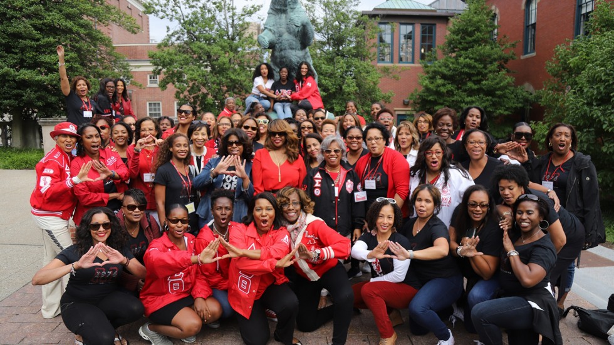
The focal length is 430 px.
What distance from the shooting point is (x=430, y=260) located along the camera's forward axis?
396 centimetres

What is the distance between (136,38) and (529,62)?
35.4 metres

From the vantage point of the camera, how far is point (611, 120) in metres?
8.92

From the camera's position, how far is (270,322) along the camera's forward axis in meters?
4.50

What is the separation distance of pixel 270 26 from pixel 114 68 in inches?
571

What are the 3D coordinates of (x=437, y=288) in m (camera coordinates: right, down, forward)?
(1.21, 1.08, 3.97)

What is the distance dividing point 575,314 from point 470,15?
17.2 meters

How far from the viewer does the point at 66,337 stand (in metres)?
4.10

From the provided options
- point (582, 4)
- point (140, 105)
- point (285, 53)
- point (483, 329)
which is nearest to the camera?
point (483, 329)

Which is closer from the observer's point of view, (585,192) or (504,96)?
(585,192)

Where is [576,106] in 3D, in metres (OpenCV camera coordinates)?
(6.01, -1.48, 9.61)

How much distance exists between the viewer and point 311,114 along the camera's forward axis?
305 inches

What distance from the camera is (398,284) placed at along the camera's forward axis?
406cm

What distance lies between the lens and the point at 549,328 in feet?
11.2

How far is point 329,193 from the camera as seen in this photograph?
4.63 m

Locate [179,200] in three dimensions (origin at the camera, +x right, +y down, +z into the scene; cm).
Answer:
(-137, 30, 463)

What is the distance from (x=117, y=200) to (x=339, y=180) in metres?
2.47

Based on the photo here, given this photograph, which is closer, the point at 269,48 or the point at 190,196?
the point at 190,196

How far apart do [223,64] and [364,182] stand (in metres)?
14.1

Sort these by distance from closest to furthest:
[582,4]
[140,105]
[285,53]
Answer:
[285,53]
[582,4]
[140,105]

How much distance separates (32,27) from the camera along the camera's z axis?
675 inches

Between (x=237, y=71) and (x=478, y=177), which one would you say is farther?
(x=237, y=71)

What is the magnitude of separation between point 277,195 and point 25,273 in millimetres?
3945
